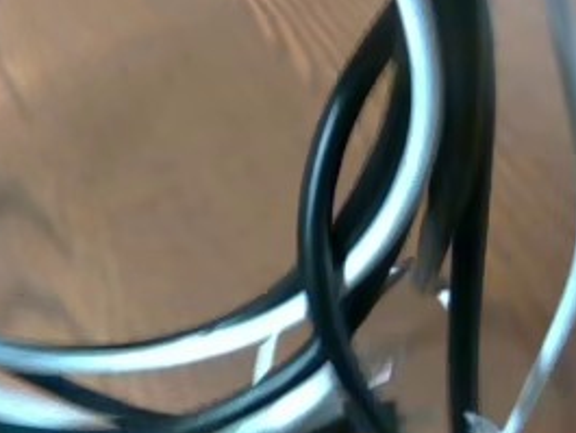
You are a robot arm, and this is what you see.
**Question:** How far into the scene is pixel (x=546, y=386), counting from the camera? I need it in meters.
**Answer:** roughly 0.302 meters

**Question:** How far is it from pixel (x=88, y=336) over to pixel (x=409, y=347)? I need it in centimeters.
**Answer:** roughly 16.4 centimeters

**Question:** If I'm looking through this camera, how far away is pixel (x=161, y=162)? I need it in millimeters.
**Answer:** roughly 447 millimeters

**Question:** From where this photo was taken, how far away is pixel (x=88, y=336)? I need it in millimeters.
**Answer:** roughly 359 millimeters

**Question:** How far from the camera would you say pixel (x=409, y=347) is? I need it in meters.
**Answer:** roughly 0.326 meters

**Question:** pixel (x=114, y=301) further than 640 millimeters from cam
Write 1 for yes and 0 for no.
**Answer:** 0

